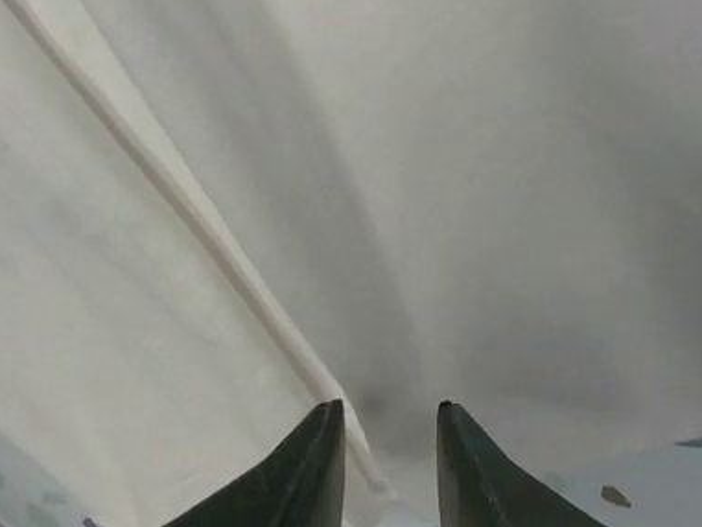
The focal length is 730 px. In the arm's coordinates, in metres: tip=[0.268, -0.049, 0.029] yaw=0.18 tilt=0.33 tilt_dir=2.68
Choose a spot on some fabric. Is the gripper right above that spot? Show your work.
Fabric: pixel (594, 159)
Going straight down, the gripper lands at: (414, 348)
Error right in the image ~ 0.032 m
Error up in the image ~ 0.052 m
Image right, in the arm's axes = (cos(yaw), sin(yaw)) = (cos(0.18), sin(0.18)) = (0.984, 0.179)
Image up, in the arm's axes = (-sin(yaw), cos(yaw)) = (-0.179, 0.984)
Move = error right * image right + error up * image up = 0.032 * (0.984, 0.179) + 0.052 * (-0.179, 0.984) = (0.022, 0.057) m
Goal = tip + move = (0.268, -0.049) + (0.022, 0.057) = (0.290, 0.008) m
Distance to move = sqrt(0.022**2 + 0.057**2) = 0.061 m
Lined up (within 0.02 m)? 0.061 >= 0.02, so no
